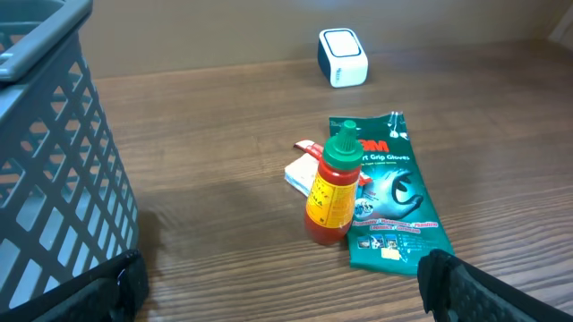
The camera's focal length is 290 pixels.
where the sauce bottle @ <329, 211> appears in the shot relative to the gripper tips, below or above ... Above
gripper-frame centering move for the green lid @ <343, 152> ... 6 cm right, 5 cm down
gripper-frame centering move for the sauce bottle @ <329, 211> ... 5 cm right, 13 cm down
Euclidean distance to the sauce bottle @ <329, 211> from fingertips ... 24 cm
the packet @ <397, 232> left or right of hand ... Right
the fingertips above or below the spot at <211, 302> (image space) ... Above
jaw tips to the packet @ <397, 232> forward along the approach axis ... 23 cm
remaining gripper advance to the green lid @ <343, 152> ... 19 cm
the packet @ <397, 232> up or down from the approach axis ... Down
